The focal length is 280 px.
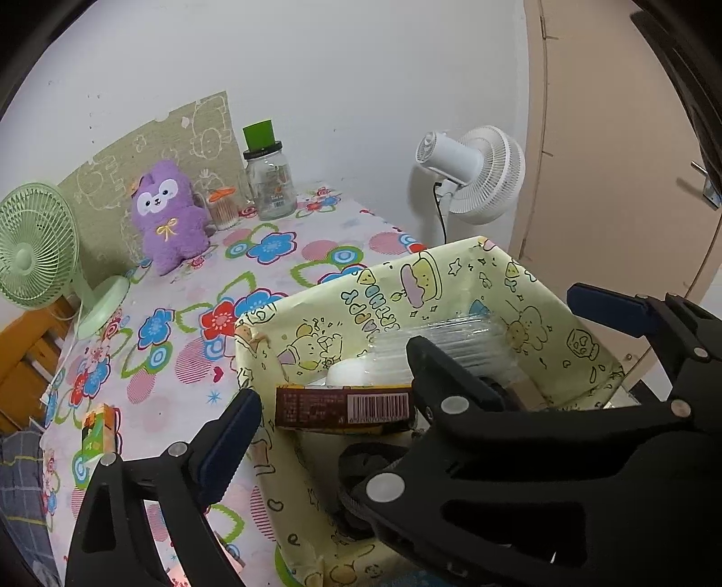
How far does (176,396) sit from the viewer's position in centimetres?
23.6

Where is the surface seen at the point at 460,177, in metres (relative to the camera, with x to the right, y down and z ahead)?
(0.239, -0.345, 0.603)

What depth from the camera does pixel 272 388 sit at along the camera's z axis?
0.518ft

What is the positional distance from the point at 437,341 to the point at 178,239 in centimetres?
45.2

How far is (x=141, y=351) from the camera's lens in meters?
0.284

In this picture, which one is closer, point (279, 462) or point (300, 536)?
point (300, 536)

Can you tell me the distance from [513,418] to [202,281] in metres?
0.430

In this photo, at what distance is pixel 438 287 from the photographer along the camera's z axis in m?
0.206

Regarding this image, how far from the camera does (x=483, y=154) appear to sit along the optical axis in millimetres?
569

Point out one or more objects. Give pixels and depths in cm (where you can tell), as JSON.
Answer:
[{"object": "cartoon tissue pack", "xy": [99, 434]}, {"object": "yellow cartoon-print basket", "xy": [406, 294], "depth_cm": 19.8}, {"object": "clear air-column cushion", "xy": [451, 343]}]

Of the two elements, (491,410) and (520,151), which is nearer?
(491,410)

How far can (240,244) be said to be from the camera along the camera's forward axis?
0.431 m

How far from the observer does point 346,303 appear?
0.595ft

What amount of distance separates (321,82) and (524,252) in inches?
43.14

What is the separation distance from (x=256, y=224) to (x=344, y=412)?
0.452 m

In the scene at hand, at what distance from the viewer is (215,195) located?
0.424 meters

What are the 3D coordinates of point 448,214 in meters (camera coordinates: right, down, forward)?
(0.228, -0.273, 0.690)

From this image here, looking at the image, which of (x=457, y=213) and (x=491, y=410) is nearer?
(x=491, y=410)
